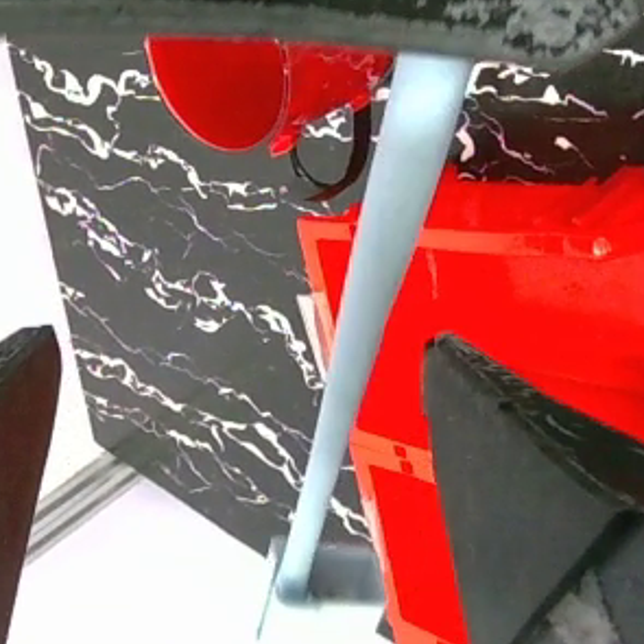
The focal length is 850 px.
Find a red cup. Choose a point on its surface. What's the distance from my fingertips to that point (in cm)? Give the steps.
Where the fingertips would meet: at (236, 339), depth ~ 14.9 cm
Red cup: at (241, 94), depth ~ 41.2 cm
Forward = object depth - fingertip depth = 41.2 - 14.9 = 26.3 cm
Right of the fingertips ~ -0.1 cm
Down from the fingertips ~ -8.4 cm
Distance = sqrt(forward**2 + right**2 + down**2) = sqrt(26.3**2 + (-0.1)**2 + (-8.4)**2) = 27.6 cm
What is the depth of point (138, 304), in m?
0.669
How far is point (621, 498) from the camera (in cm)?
7.3
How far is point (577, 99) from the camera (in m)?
0.353
